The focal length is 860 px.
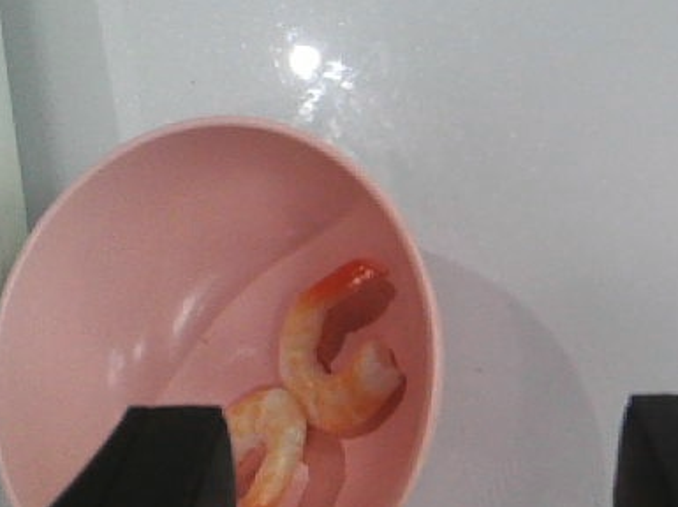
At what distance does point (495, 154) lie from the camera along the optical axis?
0.900 feet

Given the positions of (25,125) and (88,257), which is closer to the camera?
(88,257)

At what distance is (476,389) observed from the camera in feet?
0.868

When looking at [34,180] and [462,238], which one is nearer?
[462,238]

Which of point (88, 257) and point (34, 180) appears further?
point (34, 180)

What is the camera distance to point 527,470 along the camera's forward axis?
254 millimetres

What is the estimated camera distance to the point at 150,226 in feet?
0.879

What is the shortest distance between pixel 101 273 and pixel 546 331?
13.6 cm

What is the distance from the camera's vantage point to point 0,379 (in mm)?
255

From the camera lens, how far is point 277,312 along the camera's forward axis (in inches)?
10.92

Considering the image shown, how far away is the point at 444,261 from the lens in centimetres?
27.5

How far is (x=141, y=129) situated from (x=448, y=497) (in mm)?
170

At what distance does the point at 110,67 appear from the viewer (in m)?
0.333

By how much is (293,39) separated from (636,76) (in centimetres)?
11.9

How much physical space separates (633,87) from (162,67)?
0.553ft

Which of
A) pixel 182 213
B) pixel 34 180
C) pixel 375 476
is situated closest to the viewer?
pixel 375 476

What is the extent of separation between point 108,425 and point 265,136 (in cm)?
10.3

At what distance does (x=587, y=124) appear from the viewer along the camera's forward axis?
10.45 inches

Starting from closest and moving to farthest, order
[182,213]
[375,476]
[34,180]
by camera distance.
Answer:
1. [375,476]
2. [182,213]
3. [34,180]

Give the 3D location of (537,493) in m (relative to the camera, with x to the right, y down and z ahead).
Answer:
(0.058, 0.070, 0.252)

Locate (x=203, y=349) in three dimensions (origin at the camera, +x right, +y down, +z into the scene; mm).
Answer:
(-43, 31, 284)

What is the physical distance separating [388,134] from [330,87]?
2.8cm

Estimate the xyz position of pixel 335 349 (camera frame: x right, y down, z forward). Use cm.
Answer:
(-0.1, 2.9, 26.6)
